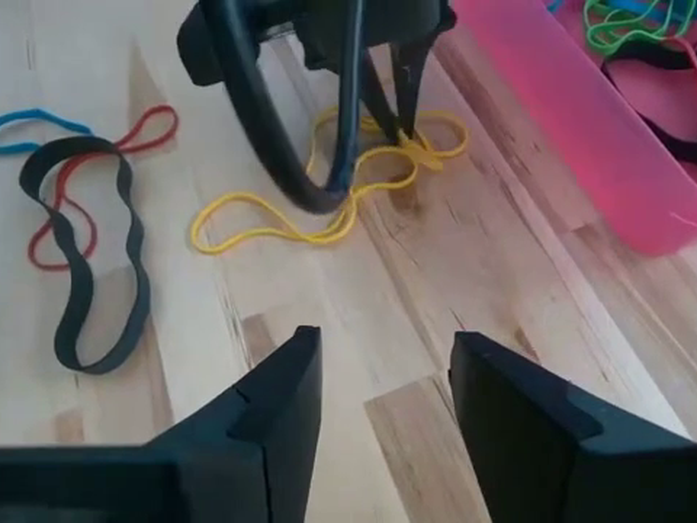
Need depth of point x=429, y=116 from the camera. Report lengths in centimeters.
Approximately 29.5 cm.
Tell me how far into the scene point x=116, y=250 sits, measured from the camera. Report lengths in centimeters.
Approximately 26.7 cm.
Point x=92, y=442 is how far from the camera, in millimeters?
Approximately 223 mm.
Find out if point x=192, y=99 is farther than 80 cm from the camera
No.
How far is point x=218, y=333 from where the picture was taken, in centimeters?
Approximately 24.2 cm.
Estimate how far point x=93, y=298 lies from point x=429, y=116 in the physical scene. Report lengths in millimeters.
Approximately 223 mm.
